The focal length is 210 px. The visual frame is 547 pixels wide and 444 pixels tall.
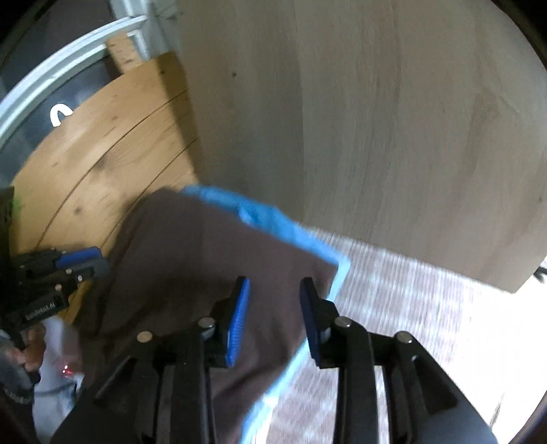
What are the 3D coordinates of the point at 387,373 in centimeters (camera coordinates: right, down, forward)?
(4.0, 5.2, 5.2)

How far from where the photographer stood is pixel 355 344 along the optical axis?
5.6 cm

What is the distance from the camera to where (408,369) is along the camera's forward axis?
43 millimetres

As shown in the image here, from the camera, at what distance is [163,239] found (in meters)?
0.161

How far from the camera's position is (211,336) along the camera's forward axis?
2.74 inches

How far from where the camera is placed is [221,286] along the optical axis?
5.76 inches

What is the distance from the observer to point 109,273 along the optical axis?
5.07 inches

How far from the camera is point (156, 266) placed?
0.485 feet

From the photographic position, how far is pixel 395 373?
4.7cm

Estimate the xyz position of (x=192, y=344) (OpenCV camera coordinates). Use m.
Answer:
(-0.027, 0.040, 0.059)

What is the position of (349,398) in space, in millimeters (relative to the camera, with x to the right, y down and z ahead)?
(19, 42, 36)

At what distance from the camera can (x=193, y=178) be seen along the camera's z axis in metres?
0.318
